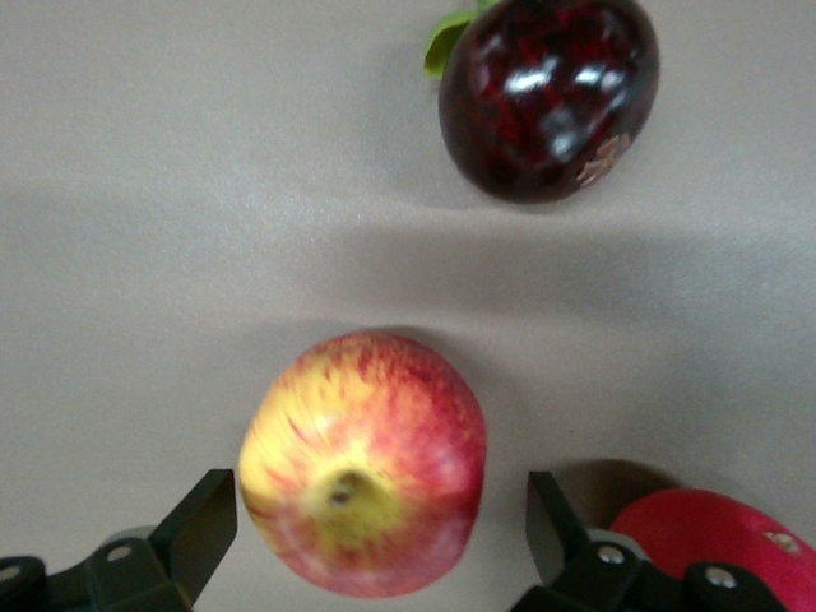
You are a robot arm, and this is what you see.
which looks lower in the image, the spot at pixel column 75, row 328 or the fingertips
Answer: the fingertips
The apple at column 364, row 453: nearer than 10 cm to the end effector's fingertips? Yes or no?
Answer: yes
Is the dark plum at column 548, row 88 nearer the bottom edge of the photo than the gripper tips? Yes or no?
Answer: no
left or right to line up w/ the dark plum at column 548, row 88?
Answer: right
